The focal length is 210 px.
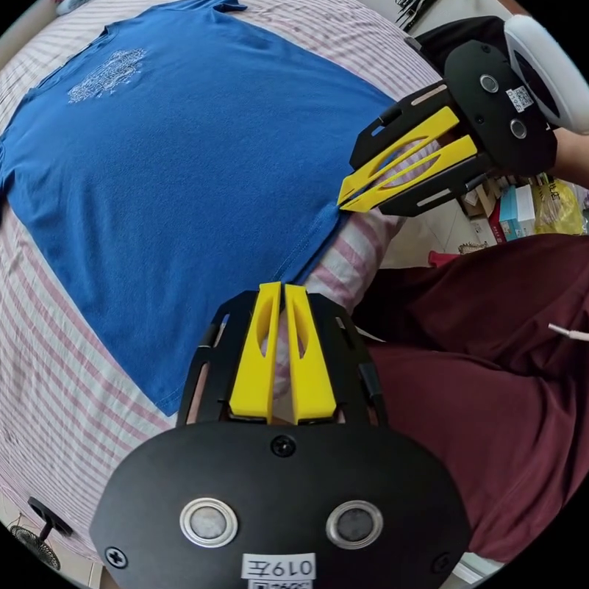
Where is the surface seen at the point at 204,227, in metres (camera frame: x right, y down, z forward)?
(-0.094, -0.071, 0.199)

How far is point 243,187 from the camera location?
0.675ft

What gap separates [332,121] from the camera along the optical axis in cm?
23.0

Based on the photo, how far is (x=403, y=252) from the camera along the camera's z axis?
1.203 metres

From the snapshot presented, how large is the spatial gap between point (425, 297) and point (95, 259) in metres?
0.535

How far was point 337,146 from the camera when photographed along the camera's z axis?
0.755 ft

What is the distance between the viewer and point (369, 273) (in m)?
0.269

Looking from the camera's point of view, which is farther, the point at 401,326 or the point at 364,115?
the point at 401,326

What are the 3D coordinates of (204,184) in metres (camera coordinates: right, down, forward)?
(-0.098, -0.121, 0.195)

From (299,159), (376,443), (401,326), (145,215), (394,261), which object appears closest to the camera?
(376,443)

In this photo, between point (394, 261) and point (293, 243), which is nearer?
point (293, 243)

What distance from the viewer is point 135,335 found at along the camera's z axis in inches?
7.31

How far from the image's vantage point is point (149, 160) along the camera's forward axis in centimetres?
17.1

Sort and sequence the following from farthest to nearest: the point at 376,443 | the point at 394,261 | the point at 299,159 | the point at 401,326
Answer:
the point at 394,261
the point at 401,326
the point at 299,159
the point at 376,443

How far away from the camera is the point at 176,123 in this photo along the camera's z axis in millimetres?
174

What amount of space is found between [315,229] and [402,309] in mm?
308

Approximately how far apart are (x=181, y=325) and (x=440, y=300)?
422mm

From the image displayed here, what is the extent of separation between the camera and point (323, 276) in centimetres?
23.6

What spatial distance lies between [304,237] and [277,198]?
54 mm

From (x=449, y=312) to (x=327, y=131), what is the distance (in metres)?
0.356

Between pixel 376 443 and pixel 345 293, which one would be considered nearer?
pixel 376 443

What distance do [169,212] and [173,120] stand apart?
0.424ft

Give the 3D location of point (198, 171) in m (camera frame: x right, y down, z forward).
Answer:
(-0.106, -0.138, 0.191)
